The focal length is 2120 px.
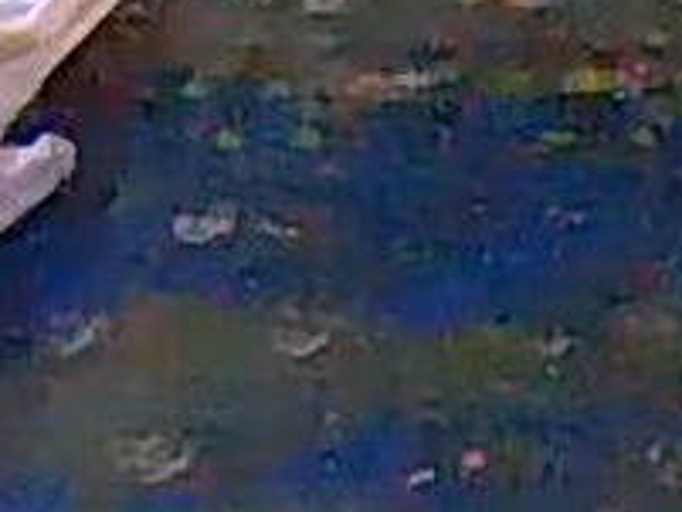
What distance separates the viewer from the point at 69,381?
65.8 centimetres

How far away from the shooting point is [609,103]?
2.386ft

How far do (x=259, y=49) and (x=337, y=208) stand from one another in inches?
3.50

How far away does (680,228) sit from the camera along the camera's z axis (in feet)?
2.241

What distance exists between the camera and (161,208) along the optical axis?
27.86 inches

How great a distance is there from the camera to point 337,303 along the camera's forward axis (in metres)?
0.676

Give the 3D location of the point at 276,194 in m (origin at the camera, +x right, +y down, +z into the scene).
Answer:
(-0.022, -0.020, 0.711)

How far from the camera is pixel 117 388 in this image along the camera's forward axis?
0.656 metres

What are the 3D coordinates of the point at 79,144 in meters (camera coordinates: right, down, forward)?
(-0.090, -0.039, 0.729)

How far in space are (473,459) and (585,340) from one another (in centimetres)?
5.6

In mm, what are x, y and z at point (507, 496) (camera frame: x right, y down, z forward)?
(48, 70, 620)

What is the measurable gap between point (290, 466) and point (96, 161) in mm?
148

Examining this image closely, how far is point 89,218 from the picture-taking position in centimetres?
70.5

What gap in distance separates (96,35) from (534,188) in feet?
0.574

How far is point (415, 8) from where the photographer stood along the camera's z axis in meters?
0.776

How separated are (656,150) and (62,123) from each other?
203 mm

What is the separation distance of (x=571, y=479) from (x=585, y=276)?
0.081 meters

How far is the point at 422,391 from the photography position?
2.135 ft
